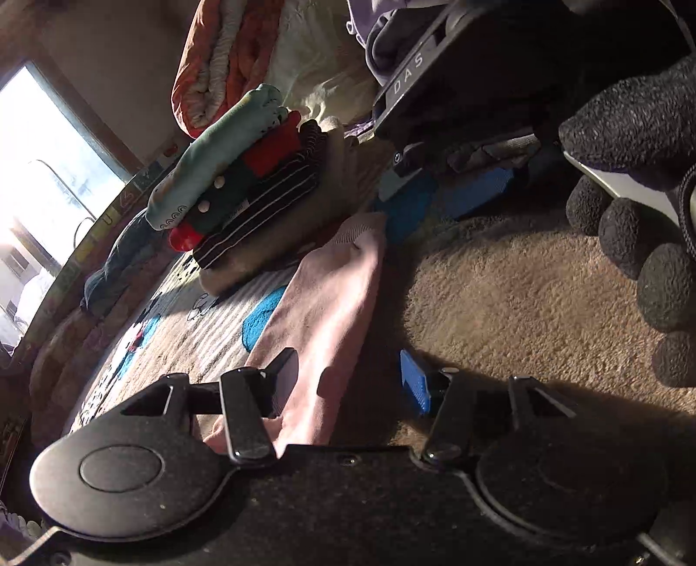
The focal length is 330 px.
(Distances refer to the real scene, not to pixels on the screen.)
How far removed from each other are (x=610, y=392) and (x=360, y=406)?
10.9cm

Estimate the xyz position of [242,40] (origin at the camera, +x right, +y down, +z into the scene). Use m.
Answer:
(-0.270, -0.605, 0.622)

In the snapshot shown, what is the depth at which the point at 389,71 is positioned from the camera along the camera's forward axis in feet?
0.612

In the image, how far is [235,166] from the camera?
1.006 feet

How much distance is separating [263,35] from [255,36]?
0.077 ft

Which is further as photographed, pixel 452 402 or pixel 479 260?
pixel 479 260

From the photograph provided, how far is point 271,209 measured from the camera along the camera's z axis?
329 millimetres

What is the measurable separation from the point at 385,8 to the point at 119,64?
1.948 meters

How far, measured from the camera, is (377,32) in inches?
6.80

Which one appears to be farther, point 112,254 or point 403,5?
point 112,254

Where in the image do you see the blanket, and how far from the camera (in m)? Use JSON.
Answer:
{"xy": [500, 295], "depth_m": 0.136}

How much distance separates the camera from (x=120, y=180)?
4.623 ft

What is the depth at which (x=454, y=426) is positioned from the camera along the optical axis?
0.067 metres

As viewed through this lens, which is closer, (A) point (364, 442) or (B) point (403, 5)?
(A) point (364, 442)

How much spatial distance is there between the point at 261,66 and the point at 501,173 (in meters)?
0.709

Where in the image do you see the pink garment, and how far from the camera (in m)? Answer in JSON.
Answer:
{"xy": [331, 300], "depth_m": 0.202}

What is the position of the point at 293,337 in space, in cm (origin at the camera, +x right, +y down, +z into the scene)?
(-3.5, 3.6, 20.1)

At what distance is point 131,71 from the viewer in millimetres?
1220

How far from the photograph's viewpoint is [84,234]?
1269 mm
